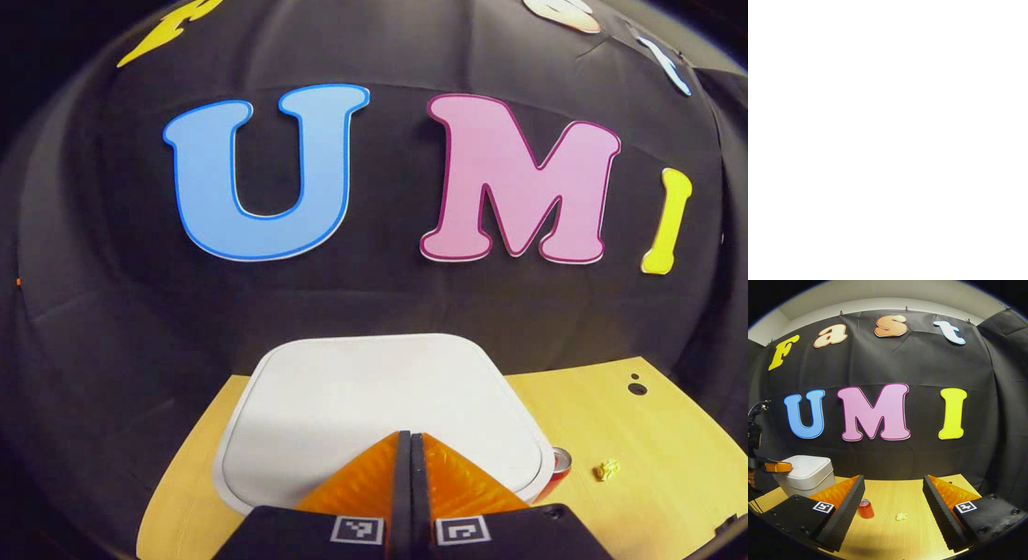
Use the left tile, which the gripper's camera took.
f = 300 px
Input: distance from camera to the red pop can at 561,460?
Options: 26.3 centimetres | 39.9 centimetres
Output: 26.3 centimetres
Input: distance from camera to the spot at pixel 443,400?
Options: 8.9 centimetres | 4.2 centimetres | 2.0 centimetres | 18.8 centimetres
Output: 18.8 centimetres
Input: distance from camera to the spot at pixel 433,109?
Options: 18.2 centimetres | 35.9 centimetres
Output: 35.9 centimetres
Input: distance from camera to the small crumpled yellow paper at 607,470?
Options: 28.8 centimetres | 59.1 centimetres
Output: 28.8 centimetres
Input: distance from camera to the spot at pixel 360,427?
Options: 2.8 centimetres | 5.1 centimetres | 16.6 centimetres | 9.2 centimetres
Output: 16.6 centimetres
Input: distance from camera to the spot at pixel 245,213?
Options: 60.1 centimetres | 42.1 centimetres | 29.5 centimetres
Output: 42.1 centimetres
